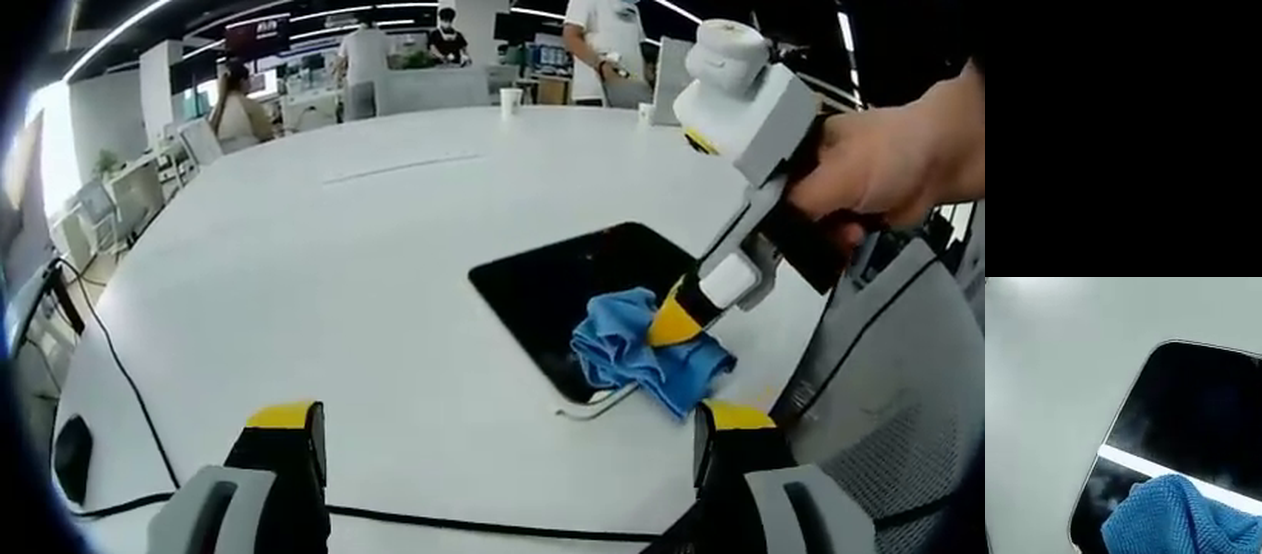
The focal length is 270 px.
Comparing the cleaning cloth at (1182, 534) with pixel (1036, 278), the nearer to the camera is the cleaning cloth at (1182, 534).
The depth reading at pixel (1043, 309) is 31.5 cm.
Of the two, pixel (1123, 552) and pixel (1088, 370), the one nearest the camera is pixel (1123, 552).
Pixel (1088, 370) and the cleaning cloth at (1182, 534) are 16.0 cm apart.
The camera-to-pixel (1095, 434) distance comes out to 18.5 cm.
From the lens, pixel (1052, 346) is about 26.0 cm away.
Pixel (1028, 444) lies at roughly 20.7 cm from the camera.
